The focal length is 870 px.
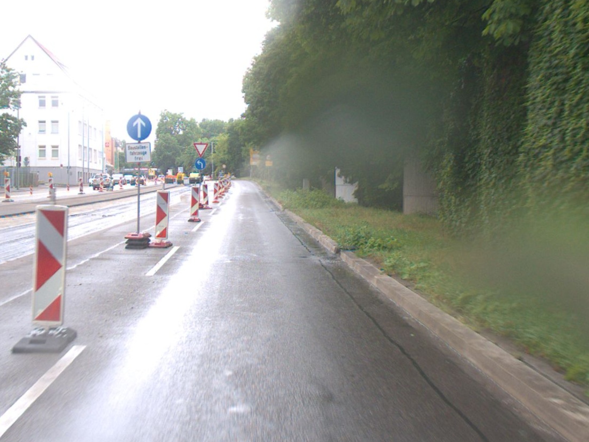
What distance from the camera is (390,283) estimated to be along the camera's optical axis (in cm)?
1246

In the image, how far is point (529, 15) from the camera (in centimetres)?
1401

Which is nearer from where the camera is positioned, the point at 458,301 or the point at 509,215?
the point at 458,301

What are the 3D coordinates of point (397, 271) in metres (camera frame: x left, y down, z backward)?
(-1.59, 0.74, -13.49)

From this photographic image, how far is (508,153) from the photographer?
1588 cm

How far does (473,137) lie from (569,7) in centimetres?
915

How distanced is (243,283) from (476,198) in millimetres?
8798

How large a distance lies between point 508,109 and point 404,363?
947cm

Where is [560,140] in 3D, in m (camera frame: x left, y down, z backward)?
(-3.49, -1.00, -11.50)

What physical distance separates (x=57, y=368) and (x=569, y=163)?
7015 mm

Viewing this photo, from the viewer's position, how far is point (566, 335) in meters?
7.36

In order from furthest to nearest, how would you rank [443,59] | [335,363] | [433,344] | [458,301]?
[443,59] > [458,301] > [433,344] > [335,363]

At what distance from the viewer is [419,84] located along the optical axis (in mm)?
14944

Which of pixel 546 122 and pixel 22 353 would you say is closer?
pixel 22 353

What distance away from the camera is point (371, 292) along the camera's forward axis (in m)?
12.5

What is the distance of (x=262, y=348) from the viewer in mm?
8316

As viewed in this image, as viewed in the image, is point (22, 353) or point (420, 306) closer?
point (22, 353)

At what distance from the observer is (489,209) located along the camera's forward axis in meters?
16.9

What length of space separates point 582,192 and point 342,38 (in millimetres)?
17606

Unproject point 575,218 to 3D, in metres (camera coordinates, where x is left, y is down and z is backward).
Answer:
(-3.61, -0.03, -11.27)

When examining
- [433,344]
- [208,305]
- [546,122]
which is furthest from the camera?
[546,122]

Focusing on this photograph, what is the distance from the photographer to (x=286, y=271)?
15.1 m

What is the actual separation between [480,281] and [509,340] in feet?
10.9
